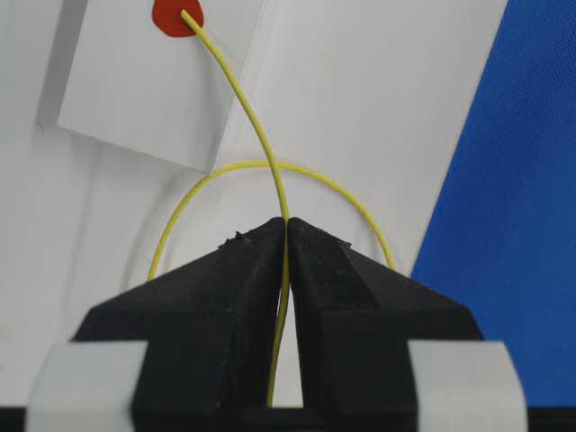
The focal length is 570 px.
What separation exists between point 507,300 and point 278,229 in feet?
0.446

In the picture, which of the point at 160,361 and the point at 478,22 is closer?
the point at 160,361

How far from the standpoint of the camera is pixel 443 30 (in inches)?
8.39

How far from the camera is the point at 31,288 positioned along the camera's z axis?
21.7 cm

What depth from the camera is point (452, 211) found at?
23.1 cm

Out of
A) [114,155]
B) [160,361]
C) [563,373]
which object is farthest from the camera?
[563,373]

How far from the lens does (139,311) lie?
76 millimetres

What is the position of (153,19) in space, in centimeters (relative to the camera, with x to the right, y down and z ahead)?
(-4.1, -6.3, 18.6)

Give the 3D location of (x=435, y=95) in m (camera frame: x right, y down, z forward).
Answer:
(0.060, -0.044, 0.217)

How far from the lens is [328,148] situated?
0.715ft

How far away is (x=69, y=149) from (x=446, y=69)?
0.471 ft

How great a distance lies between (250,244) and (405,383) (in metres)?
0.064

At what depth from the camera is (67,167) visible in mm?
211

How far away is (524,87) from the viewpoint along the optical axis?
22.6cm

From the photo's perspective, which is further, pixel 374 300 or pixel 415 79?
pixel 415 79

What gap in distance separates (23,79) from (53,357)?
165 mm

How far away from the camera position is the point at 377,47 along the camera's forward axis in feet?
0.698
